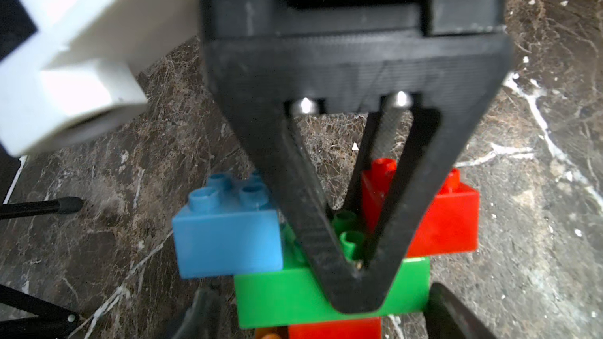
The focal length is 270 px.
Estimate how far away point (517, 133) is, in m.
0.227
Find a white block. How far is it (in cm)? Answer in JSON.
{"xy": [68, 51], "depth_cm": 6.9}
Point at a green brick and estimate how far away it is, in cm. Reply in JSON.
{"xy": [281, 300], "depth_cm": 8.5}
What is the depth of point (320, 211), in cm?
7.0
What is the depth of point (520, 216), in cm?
20.4
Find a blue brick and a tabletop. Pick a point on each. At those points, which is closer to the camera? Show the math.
Blue brick: pixel (228, 243), depth ≈ 8.0 cm
Tabletop: pixel (581, 160), depth ≈ 20.8 cm
Comparison: 8.0 < 20.8
Closer to the camera: blue brick
